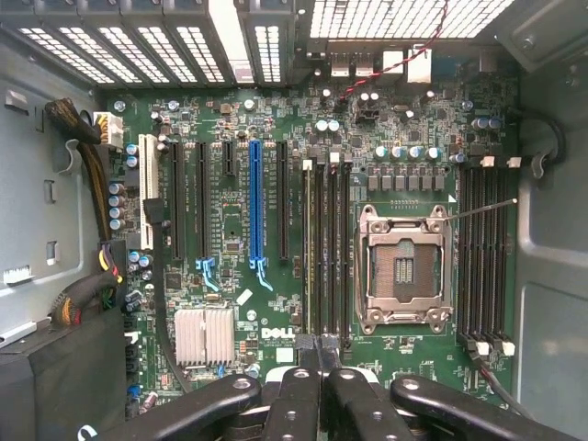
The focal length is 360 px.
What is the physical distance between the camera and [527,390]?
0.279m

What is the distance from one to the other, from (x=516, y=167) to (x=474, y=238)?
6.1cm

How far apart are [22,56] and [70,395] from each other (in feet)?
0.628

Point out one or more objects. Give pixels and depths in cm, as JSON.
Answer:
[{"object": "empty processor socket", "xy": [404, 269], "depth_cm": 28.6}]

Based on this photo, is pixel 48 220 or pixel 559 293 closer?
pixel 48 220

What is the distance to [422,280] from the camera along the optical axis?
0.939 feet

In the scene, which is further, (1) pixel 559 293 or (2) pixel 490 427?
(1) pixel 559 293

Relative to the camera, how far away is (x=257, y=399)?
96 millimetres

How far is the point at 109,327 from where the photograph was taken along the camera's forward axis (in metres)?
0.246

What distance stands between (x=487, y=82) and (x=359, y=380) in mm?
274

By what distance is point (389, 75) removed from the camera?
259mm

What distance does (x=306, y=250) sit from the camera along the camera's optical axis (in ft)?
0.924

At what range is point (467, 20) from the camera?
0.221 meters

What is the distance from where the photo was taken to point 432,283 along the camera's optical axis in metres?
0.287

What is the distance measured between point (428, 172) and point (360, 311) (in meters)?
0.123

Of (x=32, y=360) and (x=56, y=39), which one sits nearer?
(x=32, y=360)

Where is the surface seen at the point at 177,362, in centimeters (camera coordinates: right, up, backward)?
(-9.0, -10.7, -28.0)

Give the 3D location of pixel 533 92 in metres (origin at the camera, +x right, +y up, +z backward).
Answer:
(0.181, 0.100, -0.269)
